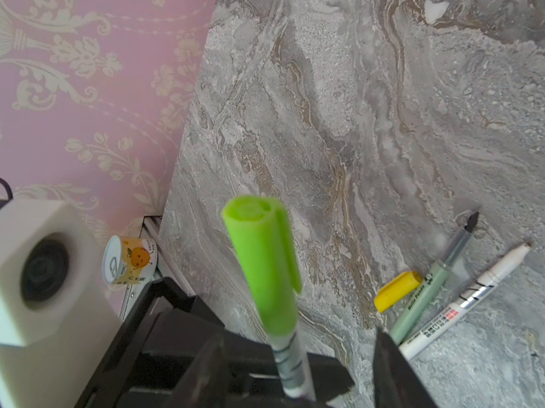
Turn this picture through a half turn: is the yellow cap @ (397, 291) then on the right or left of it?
left
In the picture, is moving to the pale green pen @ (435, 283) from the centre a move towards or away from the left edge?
away from
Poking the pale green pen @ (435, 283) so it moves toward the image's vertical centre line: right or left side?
right
